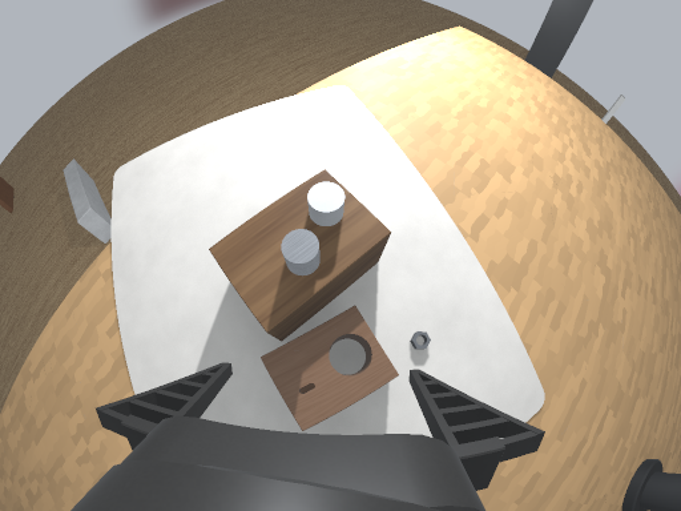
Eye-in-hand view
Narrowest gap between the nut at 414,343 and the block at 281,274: 2.4 inches
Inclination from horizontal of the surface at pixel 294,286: 0°
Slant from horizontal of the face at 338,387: 0°
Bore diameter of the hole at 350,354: 1.1 inches
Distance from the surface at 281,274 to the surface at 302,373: 2.5 inches
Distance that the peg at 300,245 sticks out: 0.8 inches
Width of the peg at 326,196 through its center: 0.9 inches
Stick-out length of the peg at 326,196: 0.7 inches
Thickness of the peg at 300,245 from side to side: 0.8 inches
